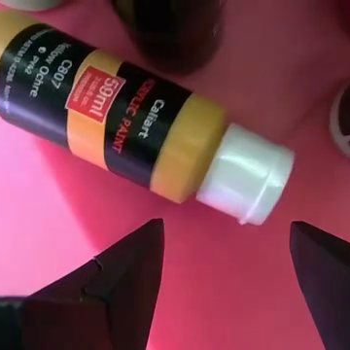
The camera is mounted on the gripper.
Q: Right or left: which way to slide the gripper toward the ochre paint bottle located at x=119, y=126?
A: Left.
